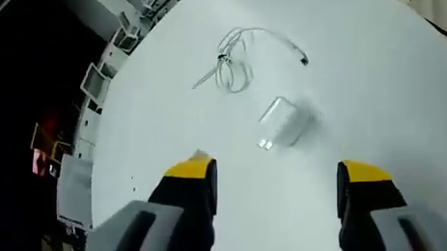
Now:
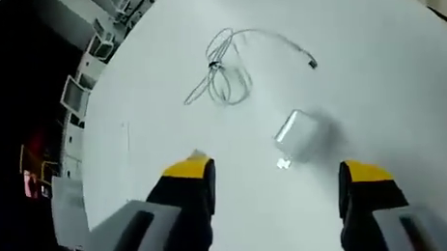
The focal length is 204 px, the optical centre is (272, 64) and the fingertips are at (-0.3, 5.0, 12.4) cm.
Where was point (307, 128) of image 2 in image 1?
[287, 113]
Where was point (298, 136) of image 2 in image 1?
[279, 120]
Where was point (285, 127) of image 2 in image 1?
[268, 111]
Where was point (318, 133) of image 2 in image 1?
[298, 119]
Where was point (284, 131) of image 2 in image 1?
[267, 114]
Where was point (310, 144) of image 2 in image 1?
[291, 128]
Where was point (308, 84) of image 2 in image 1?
[300, 78]
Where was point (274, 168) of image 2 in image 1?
[261, 150]
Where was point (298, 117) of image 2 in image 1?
[281, 103]
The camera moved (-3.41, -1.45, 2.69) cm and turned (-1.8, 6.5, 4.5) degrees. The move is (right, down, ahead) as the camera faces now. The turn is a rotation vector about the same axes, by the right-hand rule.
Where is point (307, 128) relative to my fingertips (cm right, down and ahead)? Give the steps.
Same point in image 1: (287, 113)
Lens distortion: small
Without the rotation = (287, 113) rotated by (1.8, -6.5, -4.5) degrees = (267, 106)
Shift in x = 267 − 307 = -40 px
Pixels from centre = 267 − 272 = -5 px
Depth = (focal length × move right − pixels from centre × move ahead) ÷ shift = (204 × (-3.41) − (-5) × 2.69) ÷ (-40) = (-695.64 − (-13.45)) ÷ (-40) = -682.19 ÷ (-40) = 17.1 cm
Right of the camera ≈ 3.0 cm
Down from the camera ≈ 5.6 cm
From the fingertips = (right, down, depth) − fingertips = (3.0, 5.6, 17.1) − (-0.3, 5.0, 12.4) = (3.3, 0.6, 4.7) cm
Is that point where the fingertips would close? no
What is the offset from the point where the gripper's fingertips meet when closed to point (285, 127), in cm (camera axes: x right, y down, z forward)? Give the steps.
Same point in image 1: (268, 111)
Lens distortion: small
Without the rotation = (268, 111) rotated by (1.8, -6.5, -4.5) degrees = (248, 106)
Shift in x = 248 − 285 = -37 px
Pixels from centre = 248 − 272 = -24 px
Depth = (focal length × move right − pixels from centre × move ahead) ÷ shift = (204 × (-3.41) − (-24) × 2.69) ÷ (-37) = (-695.64 − (-64.56)) ÷ (-37) = -631.08 ÷ (-37) = 17.1 cm
Right of the camera ≈ 1.1 cm
Down from the camera ≈ 5.5 cm
From the fingertips = (right, down, depth) − fingertips = (1.1, 5.5, 17.1) − (-0.3, 5.0, 12.4) = (1.4, 0.5, 4.7) cm
Is that point where the fingertips would close? no
